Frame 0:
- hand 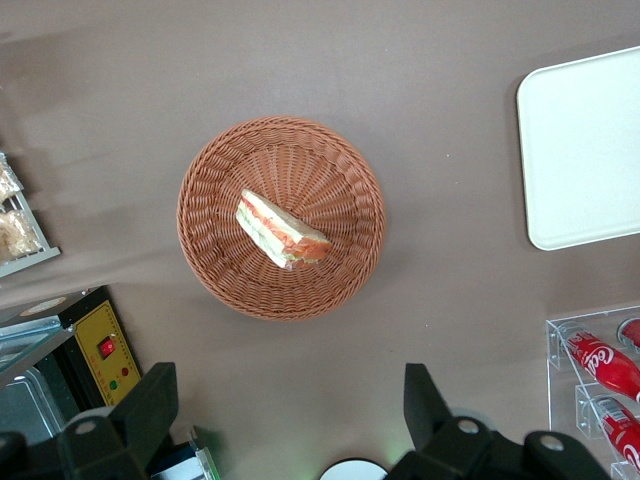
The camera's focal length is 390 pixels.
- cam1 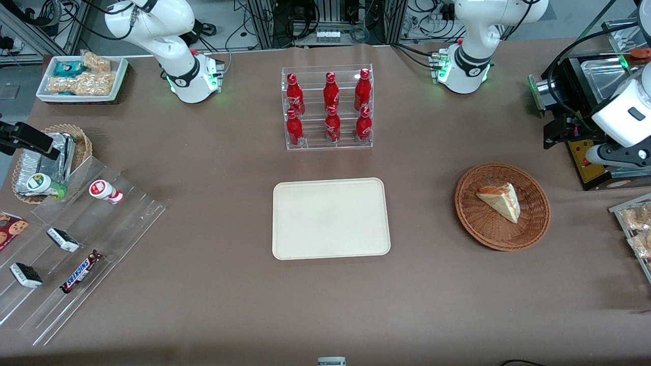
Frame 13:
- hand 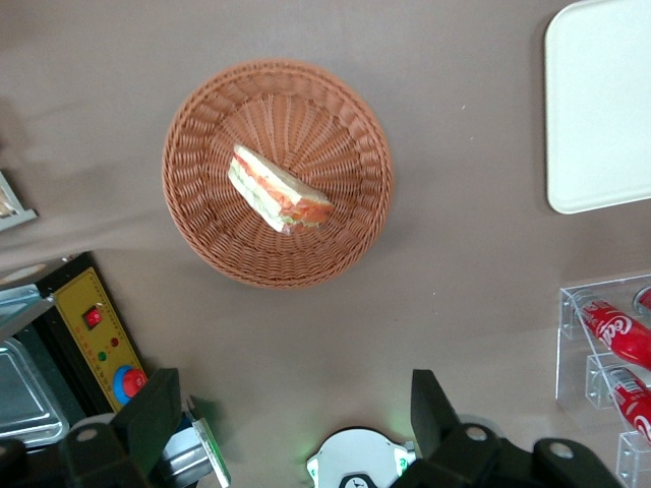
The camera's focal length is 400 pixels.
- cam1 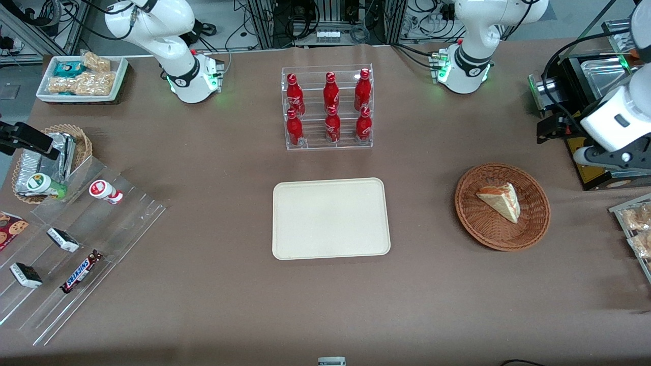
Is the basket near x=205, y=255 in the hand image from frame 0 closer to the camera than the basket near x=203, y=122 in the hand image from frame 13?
no

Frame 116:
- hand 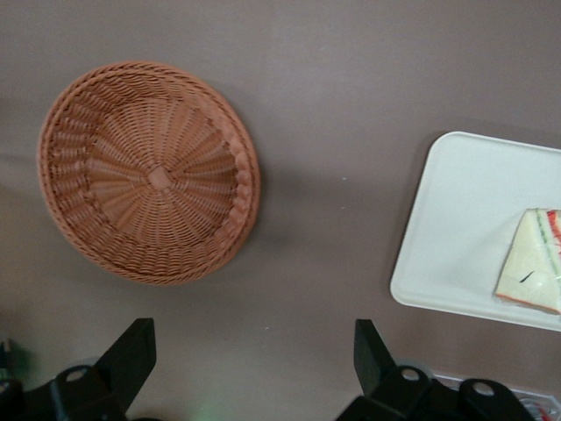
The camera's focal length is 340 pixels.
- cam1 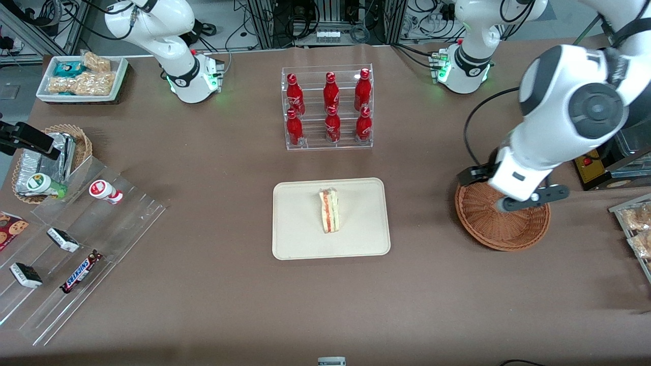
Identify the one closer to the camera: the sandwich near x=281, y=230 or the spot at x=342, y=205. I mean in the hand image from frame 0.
the sandwich near x=281, y=230

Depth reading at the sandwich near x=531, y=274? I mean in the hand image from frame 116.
17.9 inches

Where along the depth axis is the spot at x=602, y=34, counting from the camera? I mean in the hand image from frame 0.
20.7 inches

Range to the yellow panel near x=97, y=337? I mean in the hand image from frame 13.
22.2 inches

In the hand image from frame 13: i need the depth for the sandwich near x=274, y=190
17.9 inches

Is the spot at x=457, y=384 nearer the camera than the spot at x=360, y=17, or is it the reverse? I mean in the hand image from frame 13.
the spot at x=360, y=17

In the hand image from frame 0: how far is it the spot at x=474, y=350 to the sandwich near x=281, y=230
15.8 inches

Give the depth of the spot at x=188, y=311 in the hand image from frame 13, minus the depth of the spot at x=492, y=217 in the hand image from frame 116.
5.8 inches

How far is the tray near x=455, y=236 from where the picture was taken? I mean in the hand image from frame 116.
19.6 inches

